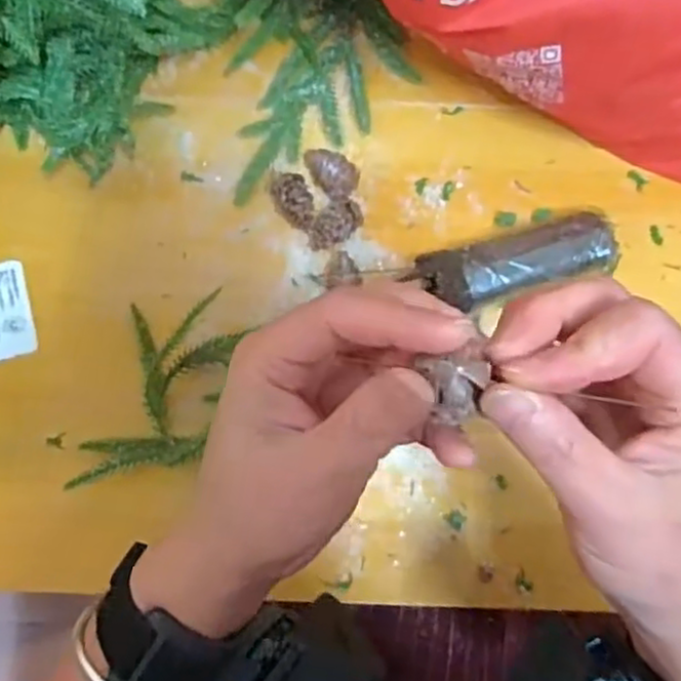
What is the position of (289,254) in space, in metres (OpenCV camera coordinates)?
(-0.030, -0.051, 0.433)

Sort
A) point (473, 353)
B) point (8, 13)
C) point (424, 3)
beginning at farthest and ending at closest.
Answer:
point (8, 13)
point (424, 3)
point (473, 353)

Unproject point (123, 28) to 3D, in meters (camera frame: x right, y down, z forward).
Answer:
(-0.122, -0.175, 0.407)

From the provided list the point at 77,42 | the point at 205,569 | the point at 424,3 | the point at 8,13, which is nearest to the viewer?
the point at 205,569

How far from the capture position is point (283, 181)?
426 mm

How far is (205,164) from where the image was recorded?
17.61 inches

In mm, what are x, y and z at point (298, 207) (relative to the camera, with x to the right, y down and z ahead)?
(-24, -77, 420)

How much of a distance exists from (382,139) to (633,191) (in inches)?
6.16

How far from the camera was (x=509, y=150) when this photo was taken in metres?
0.446

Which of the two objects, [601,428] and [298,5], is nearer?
[601,428]

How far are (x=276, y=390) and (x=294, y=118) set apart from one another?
261 millimetres

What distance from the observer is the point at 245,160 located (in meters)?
0.445

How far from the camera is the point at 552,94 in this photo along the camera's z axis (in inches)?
15.36

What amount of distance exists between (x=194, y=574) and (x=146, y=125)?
307 mm

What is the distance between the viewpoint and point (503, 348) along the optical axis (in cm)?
20.9

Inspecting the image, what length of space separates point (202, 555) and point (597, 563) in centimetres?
12.6

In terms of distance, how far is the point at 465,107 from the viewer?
1.483ft

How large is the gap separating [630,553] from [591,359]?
0.060 meters

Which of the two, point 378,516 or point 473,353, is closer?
point 473,353

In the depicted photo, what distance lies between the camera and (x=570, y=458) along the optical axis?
204mm

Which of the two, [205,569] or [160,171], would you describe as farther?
[160,171]

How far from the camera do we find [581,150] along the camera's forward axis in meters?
0.443

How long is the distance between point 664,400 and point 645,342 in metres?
0.022
